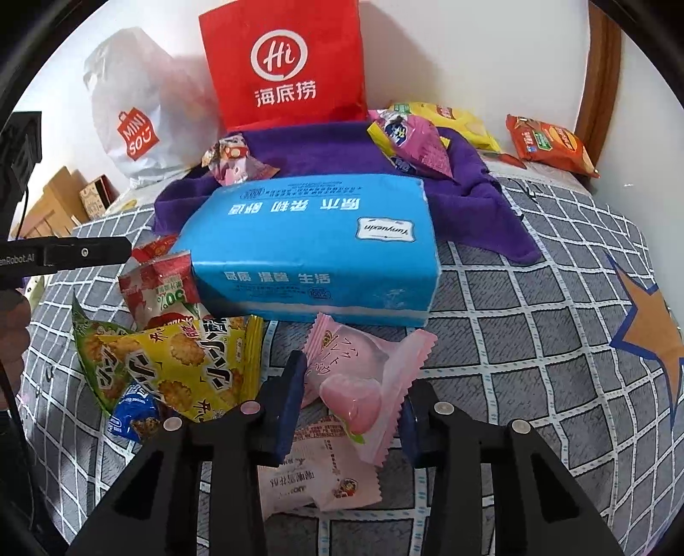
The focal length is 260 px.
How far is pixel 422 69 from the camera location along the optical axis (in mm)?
323

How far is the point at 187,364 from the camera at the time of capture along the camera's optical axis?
0.101m

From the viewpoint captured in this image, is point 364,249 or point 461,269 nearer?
point 364,249

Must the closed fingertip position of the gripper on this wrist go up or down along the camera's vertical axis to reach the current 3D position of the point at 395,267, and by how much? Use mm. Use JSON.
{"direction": "up", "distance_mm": 47}

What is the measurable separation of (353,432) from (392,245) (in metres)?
0.082

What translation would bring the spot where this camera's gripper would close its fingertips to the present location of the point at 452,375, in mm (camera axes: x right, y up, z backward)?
(57, -11, -4)

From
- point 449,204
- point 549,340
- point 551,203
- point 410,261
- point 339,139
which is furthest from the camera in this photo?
point 339,139

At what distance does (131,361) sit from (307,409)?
0.296 feet

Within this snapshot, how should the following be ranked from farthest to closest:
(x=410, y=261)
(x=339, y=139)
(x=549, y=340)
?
(x=339, y=139)
(x=549, y=340)
(x=410, y=261)

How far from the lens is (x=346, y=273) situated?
4.59 inches

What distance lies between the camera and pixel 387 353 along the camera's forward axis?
10.9 centimetres

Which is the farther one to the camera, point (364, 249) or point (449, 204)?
point (449, 204)

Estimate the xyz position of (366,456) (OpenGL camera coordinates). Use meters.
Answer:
(0.007, -0.064, -0.088)

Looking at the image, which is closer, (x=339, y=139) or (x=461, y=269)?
(x=461, y=269)

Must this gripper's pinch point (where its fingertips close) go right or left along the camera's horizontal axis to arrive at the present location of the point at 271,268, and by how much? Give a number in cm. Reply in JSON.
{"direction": "left", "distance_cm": 3.7}

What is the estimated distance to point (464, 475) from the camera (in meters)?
0.049

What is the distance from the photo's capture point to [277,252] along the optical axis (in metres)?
0.122

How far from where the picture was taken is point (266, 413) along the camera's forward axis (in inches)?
3.03

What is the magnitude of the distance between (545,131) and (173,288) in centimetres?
56.9

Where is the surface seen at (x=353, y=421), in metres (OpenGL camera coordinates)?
(0.002, -0.050, -0.093)

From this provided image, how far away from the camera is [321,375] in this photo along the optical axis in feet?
0.368

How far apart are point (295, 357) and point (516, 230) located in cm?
18.4

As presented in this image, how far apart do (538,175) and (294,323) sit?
0.392 m

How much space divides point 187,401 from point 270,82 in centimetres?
39.9

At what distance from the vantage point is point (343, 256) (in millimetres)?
118

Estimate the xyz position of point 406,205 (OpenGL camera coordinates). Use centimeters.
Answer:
(3.2, 4.6, -13.4)

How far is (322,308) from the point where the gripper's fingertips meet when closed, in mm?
34
